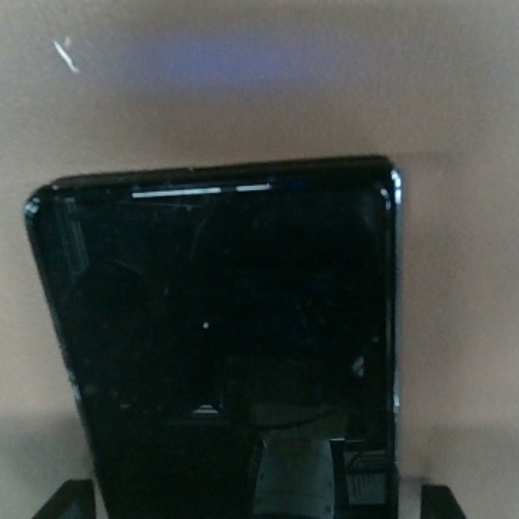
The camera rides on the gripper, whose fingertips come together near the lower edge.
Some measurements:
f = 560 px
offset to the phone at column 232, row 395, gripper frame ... 0.4 cm left, 4.3 cm up and 4.1 cm back
